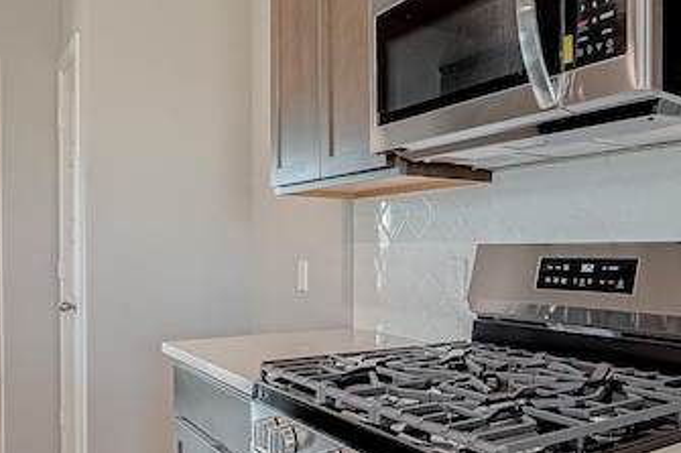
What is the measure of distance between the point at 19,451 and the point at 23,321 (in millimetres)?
631

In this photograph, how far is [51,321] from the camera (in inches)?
140

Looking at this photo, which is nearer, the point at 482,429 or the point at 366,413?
the point at 482,429

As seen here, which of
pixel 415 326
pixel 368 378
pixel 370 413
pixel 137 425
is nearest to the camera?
pixel 370 413

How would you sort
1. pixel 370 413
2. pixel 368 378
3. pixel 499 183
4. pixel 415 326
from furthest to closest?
pixel 415 326 > pixel 499 183 > pixel 368 378 > pixel 370 413

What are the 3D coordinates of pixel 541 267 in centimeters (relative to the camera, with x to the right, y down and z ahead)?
(47, 9, 148)

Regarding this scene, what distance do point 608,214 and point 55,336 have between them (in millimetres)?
3008

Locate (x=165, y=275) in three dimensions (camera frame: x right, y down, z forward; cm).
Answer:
(-75, 22, 312)

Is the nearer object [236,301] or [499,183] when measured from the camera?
[499,183]

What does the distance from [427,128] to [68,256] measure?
2507 millimetres

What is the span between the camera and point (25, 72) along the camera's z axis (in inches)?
140

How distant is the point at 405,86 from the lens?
146 cm

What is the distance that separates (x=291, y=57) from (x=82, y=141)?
1.29 metres

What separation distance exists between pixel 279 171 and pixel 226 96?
49.4 inches

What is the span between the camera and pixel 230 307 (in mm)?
3268

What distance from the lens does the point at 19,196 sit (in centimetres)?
352

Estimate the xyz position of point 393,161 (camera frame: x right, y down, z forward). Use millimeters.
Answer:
(133, -155, 1602)

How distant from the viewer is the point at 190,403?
1977mm

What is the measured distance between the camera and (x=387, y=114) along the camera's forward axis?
4.97ft

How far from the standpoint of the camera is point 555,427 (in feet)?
2.91

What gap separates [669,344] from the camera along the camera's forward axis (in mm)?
1171

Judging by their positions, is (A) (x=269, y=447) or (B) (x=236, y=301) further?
(B) (x=236, y=301)

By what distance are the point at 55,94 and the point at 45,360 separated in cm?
131
